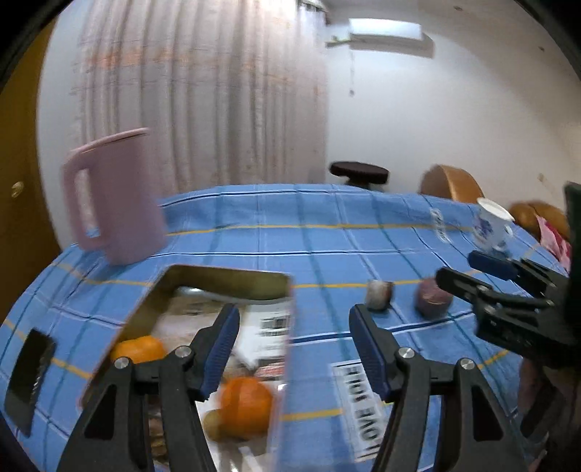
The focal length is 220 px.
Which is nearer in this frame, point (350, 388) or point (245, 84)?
point (350, 388)

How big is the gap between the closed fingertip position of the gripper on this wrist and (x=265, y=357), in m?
0.09

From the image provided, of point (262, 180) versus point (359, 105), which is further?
point (359, 105)

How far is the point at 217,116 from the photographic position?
1065mm

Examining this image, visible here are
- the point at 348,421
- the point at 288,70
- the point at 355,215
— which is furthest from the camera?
the point at 288,70

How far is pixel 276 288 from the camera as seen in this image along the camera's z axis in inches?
9.19

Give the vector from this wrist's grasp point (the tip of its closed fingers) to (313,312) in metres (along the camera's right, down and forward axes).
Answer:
(0.023, 0.033, 0.109)

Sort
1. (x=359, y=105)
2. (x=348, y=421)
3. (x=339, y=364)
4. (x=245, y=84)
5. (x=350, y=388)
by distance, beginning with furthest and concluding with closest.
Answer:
(x=359, y=105)
(x=245, y=84)
(x=339, y=364)
(x=350, y=388)
(x=348, y=421)

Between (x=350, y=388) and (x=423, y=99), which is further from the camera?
(x=423, y=99)

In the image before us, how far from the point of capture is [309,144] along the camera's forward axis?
6.997 ft

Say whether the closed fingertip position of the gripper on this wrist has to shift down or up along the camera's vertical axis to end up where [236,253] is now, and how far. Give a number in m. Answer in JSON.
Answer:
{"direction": "up", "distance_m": 0.030}

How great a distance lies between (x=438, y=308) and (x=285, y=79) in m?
1.95

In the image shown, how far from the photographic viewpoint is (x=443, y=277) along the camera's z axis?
14.4 cm

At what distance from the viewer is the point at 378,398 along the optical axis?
0.487ft

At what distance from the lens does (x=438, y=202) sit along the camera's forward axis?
44.2cm

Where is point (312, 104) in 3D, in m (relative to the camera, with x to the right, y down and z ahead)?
(0.199, -1.491, 1.927)

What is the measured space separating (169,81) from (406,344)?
121.2cm

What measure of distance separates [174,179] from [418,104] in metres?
2.45

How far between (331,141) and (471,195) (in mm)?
1799

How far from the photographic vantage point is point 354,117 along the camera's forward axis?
7.115 feet

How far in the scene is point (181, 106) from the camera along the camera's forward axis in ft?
2.78

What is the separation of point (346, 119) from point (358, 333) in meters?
2.69

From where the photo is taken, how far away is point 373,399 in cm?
14.8

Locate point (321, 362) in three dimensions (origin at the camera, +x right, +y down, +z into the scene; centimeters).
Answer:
(2.6, 10.2, 18.4)

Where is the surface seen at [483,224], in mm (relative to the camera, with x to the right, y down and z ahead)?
(421, -56, 357)

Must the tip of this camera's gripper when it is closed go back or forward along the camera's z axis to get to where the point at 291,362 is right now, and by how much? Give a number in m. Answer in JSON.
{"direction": "forward", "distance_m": 0.053}

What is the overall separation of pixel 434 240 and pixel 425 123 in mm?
2312
